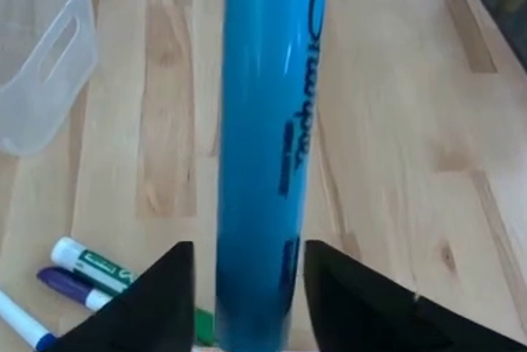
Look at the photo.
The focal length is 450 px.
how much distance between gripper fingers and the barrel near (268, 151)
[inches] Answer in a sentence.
The fingertips are 1.6 in from the barrel near (268, 151).
